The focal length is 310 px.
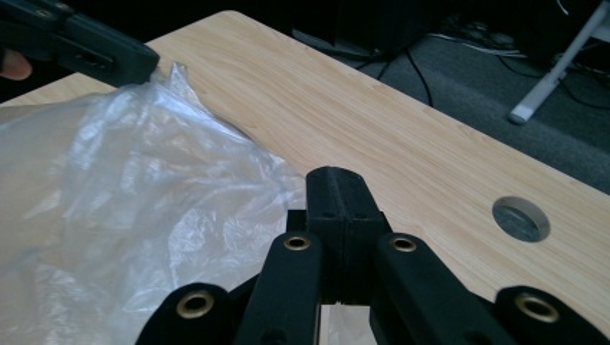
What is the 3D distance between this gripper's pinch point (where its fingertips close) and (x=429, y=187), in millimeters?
234

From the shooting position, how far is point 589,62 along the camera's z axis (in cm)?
153.6

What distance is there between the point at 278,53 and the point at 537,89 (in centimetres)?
142.3

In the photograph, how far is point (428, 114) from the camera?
38.5 centimetres

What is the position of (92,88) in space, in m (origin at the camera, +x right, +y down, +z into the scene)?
(-0.288, -0.114, 0.423)

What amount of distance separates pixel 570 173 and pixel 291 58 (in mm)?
1204

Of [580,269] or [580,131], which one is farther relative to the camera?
[580,131]

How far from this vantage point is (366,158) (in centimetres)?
34.0

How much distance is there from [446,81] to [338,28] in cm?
57.5

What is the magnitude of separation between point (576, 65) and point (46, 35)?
207.9 cm

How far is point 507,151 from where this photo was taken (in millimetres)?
344

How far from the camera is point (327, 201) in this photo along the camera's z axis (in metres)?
0.091

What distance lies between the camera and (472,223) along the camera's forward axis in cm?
28.8

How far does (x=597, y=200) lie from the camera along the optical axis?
0.303 metres

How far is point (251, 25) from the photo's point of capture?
0.527m

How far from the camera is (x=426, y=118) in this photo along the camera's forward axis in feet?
1.245

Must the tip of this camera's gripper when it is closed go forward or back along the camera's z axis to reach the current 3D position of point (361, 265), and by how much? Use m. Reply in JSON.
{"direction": "back", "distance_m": 0.031}

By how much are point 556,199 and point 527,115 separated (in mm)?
1214

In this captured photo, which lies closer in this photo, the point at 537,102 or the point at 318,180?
the point at 318,180

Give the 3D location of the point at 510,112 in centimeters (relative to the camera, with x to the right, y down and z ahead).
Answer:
(85.9, -24.8, 129.7)

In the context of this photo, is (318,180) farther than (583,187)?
No

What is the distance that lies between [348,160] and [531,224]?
0.181 meters

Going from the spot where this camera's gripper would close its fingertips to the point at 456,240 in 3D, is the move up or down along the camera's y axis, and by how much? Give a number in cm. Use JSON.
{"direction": "down", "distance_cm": 5.5}

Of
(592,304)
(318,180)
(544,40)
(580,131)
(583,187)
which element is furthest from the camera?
(544,40)

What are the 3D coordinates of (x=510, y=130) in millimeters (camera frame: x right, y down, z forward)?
(845, -173, 1277)

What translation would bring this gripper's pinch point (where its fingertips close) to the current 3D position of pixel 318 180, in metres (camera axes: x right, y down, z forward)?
(-0.003, -0.003, 0.008)

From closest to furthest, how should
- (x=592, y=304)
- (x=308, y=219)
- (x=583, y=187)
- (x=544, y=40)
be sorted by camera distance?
1. (x=308, y=219)
2. (x=592, y=304)
3. (x=583, y=187)
4. (x=544, y=40)
